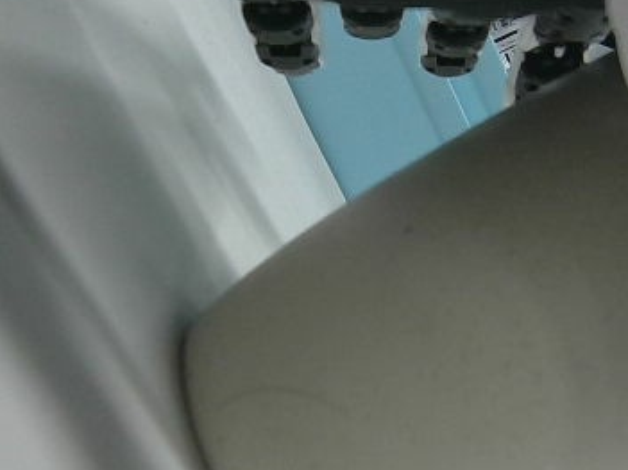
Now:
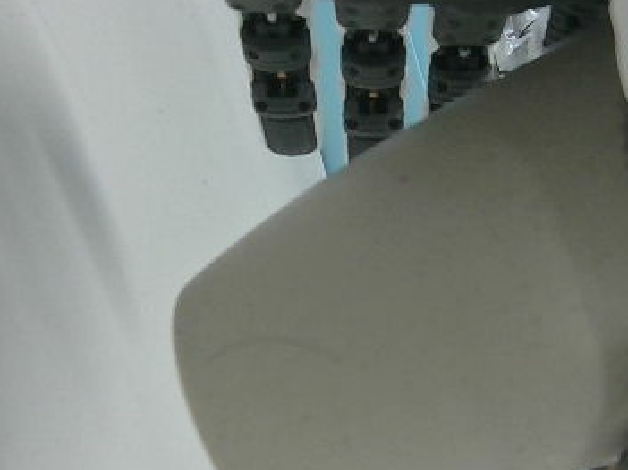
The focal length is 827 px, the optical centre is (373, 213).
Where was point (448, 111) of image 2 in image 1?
moved
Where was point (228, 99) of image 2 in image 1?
[199, 15]
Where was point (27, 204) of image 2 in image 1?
[29, 157]
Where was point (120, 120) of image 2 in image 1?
[105, 29]
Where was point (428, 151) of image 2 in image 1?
moved
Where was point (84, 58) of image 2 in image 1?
out of view
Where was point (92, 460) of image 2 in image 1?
out of view
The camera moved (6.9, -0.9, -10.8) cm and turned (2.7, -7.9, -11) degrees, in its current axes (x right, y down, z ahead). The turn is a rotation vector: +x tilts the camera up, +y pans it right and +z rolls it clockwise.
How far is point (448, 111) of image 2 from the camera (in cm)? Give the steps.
In image 1: it moved, so can't triangulate
Estimated depth ≈ 12.3 cm
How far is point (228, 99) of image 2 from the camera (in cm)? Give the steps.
In image 1: (199, 15)
Lens distortion: small
Without the rotation = (199, 15) rotated by (-2.7, 7.9, 11) degrees = (352, 40)
Parallax in x = 352 − 228 = 124 px
Pixels from centre = 352 − 373 = -21 px
Depth = (focal length × move right − pixels from centre × move ahead) / parallax = (827 × 6.9 − (-21) × (-10.8)) / 124 = (5706.3 − 226.8) / 124 = 5479.5 / 124 = 44.2 cm
